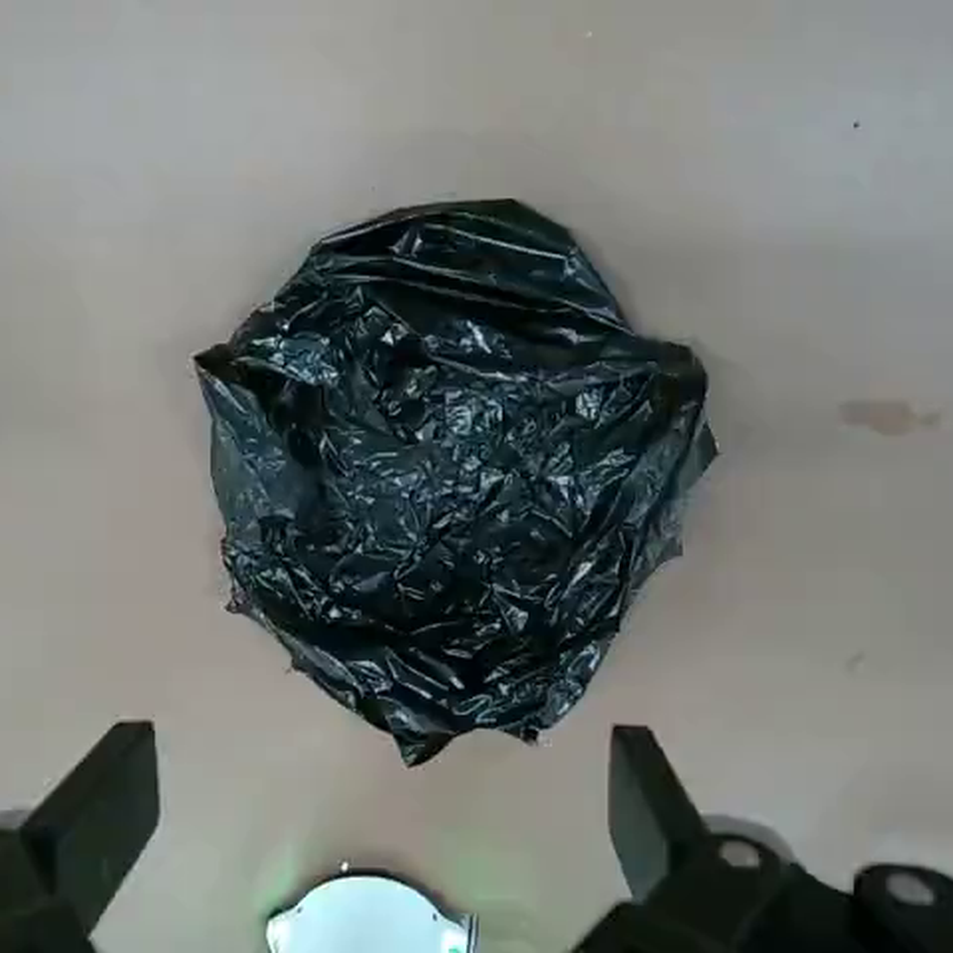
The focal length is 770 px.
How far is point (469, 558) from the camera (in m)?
0.573
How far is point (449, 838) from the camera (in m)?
0.690
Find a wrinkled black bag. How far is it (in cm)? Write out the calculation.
Location: (457, 457)
Edges: (280, 640), (611, 294)
Size in pixels = √((611 − 280)² + (640 − 294)²) = 479 px
Real size ≈ 32.8 cm
Distance from the camera = focal length × real size ÷ size in pixels = 770 × 32.8 ÷ 479 = 52.7 cm
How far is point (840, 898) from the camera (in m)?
0.096
